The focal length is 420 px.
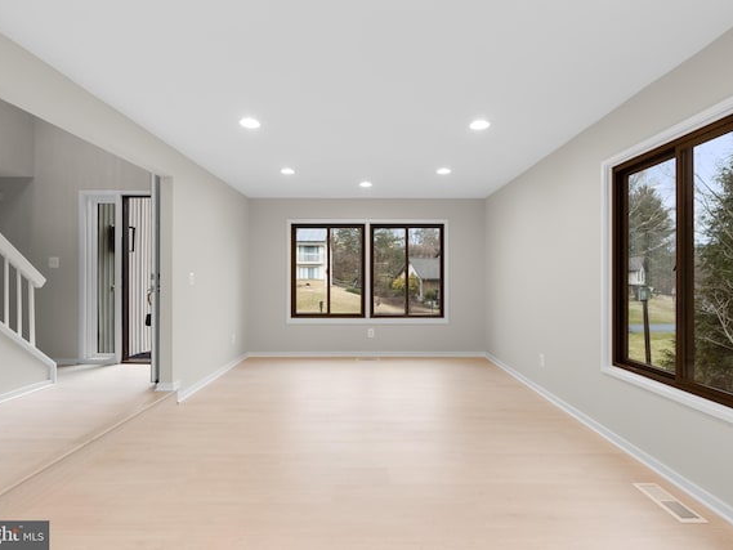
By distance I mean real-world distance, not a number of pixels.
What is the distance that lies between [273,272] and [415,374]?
269cm

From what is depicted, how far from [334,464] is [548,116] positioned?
301 cm

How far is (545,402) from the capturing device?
414 centimetres

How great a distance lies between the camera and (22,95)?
2382mm

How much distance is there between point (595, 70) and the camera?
8.27 feet

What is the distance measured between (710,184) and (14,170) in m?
6.75

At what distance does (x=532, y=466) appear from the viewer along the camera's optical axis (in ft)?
8.94

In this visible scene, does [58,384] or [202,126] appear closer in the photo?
[202,126]

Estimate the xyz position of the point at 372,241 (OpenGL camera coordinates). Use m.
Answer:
(0.10, 0.52, -6.56)

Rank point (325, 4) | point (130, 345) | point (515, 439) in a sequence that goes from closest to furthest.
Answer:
point (325, 4)
point (515, 439)
point (130, 345)

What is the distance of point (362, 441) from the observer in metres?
3.16

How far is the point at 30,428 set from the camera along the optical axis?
3043 mm

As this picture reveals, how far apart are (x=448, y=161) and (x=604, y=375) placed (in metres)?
2.53

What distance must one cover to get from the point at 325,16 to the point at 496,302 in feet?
15.4

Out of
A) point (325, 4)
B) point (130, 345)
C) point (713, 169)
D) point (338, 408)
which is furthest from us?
point (130, 345)

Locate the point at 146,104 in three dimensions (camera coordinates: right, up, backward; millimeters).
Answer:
(-1610, 1243, -3078)

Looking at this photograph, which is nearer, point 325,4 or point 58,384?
point 325,4

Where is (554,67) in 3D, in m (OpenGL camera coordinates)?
(1.13, 1.24, -2.49)

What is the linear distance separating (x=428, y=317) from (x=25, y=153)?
5.69 meters

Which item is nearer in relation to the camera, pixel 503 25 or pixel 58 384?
pixel 503 25

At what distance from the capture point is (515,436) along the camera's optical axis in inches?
128

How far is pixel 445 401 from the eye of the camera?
416cm

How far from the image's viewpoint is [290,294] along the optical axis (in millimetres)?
6494
